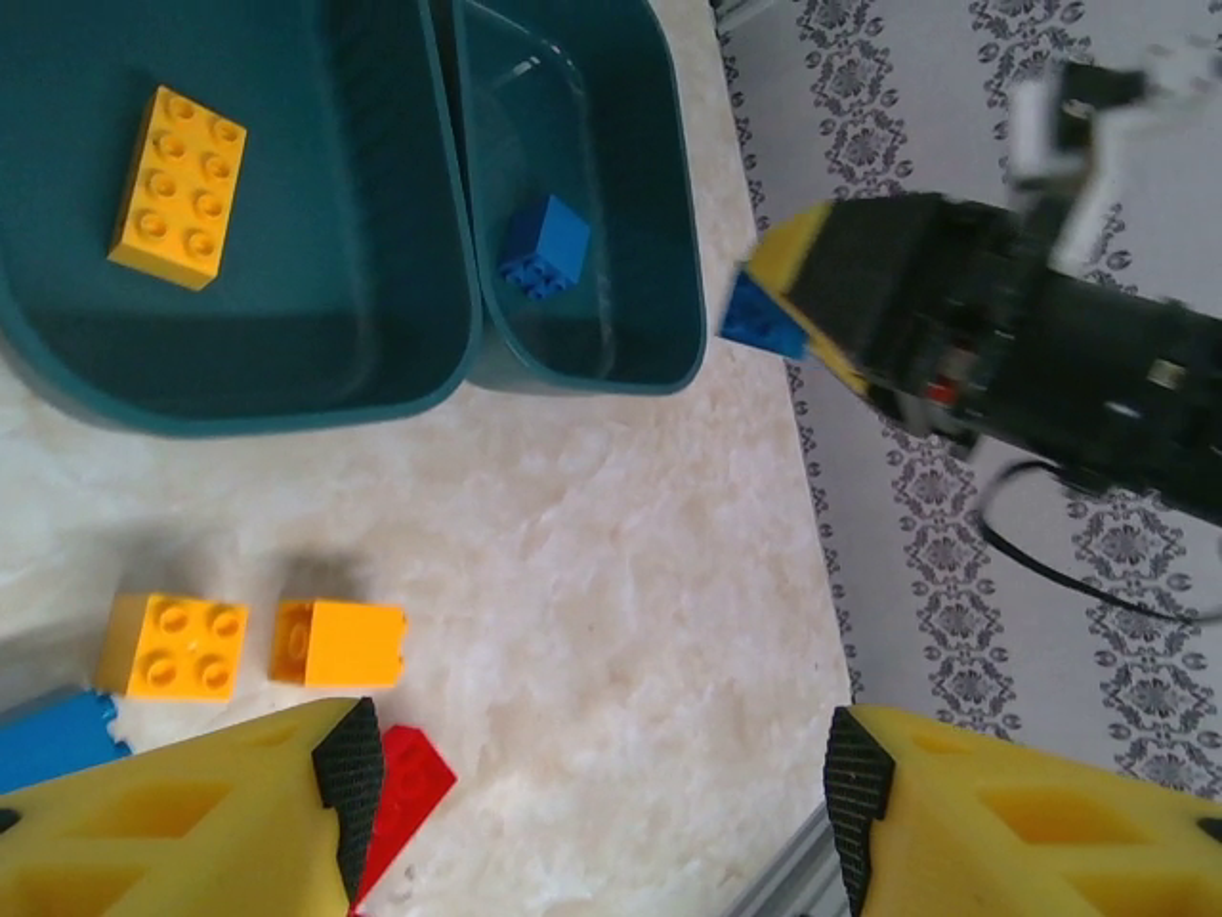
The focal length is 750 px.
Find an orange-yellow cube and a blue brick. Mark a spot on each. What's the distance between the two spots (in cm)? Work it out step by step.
Orange-yellow cube: pixel (333, 644), depth: about 28.0 cm
Blue brick: pixel (545, 247), depth: about 38.7 cm
Gap across the image: about 19.3 cm
Depth gap = 38.7 - 28.0 = 10.7 cm
Total distance = sqrt(gap across the image^2 + depth gap^2) = sqrt(19.3^2 + 10.7^2) = 22.1 cm
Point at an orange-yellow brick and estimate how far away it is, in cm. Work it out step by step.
Location: (176, 209)
Edges: (159, 276), (203, 108)
Apparent size = sqrt((203 - 159)^2 + (276 - 108)^2) = 174 px
Physical size: about 6.6 cm
Depth = focal length * physical size / apparent size = 750 * 6.6 / 174 = 28.4 cm
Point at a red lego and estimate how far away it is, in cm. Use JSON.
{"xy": [417, 782], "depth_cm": 30.7}
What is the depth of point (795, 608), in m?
0.590
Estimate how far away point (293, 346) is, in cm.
31.3
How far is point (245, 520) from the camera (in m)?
0.293
